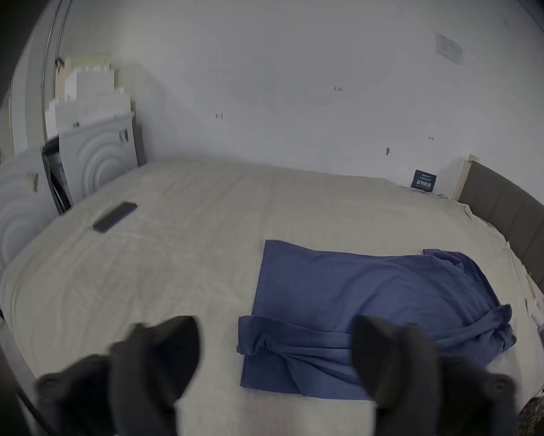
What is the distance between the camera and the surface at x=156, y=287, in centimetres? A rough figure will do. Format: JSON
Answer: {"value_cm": 32}
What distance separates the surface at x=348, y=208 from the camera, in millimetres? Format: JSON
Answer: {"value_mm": 639}
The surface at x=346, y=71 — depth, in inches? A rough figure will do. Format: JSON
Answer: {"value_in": 31}
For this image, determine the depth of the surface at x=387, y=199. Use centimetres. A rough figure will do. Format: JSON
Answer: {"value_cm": 75}
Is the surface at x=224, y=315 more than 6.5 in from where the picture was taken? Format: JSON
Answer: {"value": true}
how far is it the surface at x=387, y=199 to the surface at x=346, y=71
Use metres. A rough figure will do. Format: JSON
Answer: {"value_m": 0.69}
